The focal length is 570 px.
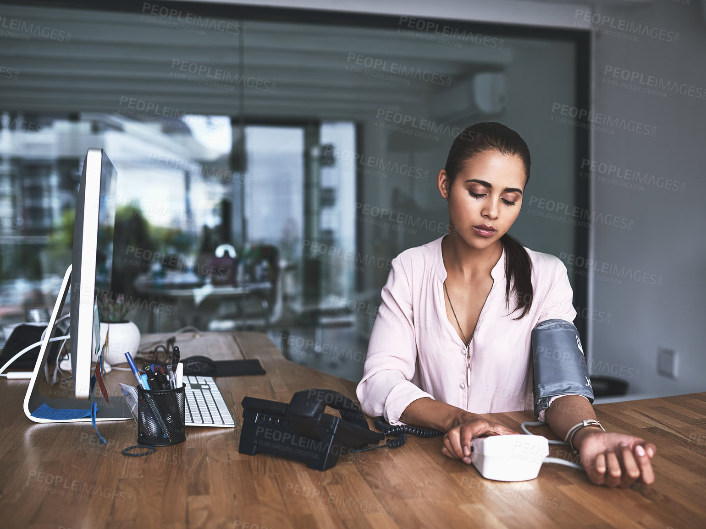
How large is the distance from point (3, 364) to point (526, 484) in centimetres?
158

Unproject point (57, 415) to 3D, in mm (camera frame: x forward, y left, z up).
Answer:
(1311, 678, -346)

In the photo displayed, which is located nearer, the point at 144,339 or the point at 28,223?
the point at 144,339

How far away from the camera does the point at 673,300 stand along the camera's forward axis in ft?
10.4

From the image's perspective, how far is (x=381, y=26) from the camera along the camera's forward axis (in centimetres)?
369

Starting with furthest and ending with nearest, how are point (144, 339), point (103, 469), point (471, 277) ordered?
point (144, 339) > point (471, 277) > point (103, 469)

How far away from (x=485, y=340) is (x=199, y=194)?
2783 millimetres

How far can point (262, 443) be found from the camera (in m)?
1.05

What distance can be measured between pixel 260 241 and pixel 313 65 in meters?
1.21

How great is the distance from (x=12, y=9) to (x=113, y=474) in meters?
3.39

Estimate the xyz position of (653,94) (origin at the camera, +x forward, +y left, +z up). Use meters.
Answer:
(3.35, -1.77, 1.00)

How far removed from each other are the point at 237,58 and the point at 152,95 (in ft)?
1.99

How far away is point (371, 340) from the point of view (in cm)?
144

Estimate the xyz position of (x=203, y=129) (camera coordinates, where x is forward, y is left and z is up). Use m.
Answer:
(3.74, 0.98, 0.88)

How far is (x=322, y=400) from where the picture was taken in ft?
3.27

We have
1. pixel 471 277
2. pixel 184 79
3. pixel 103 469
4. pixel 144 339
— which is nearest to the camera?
pixel 103 469

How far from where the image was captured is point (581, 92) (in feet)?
13.2

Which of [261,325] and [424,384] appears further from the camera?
[261,325]

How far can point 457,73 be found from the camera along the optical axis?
12.8ft

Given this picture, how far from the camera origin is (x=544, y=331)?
4.31ft

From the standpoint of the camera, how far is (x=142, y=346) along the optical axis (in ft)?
7.09

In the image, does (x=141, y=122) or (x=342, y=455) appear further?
(x=141, y=122)

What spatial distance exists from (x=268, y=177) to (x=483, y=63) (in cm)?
167
